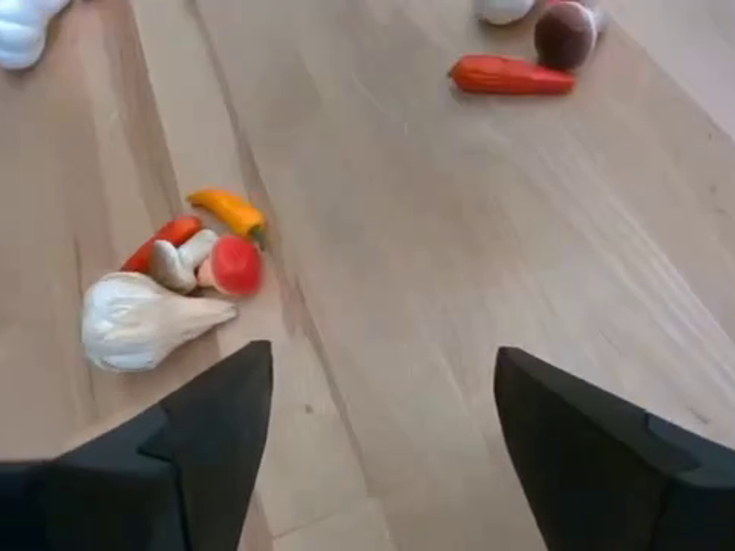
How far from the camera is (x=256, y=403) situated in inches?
3.44

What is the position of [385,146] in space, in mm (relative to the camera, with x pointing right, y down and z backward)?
(8, -64, -248)

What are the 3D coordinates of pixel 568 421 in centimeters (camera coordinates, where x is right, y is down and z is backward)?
(3.2, 2.3, -8.0)

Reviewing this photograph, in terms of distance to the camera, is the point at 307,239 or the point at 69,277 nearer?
the point at 307,239

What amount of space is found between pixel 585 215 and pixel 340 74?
0.149 m

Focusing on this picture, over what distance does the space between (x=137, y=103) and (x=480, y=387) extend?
270 millimetres

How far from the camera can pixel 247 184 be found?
0.262 metres

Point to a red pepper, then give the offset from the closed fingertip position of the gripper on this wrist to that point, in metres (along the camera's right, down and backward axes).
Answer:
(510, 75), offset (0.061, -0.111, -0.123)

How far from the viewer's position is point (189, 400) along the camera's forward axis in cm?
7.3

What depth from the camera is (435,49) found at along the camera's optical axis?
261mm

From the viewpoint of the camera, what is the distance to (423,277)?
218mm

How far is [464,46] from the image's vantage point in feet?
0.843

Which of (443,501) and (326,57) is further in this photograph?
(326,57)

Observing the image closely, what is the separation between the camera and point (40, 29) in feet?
1.121

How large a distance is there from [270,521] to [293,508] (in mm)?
11

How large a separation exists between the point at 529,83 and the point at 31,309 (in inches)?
11.37

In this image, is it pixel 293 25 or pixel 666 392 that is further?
pixel 293 25

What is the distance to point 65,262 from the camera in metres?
0.277
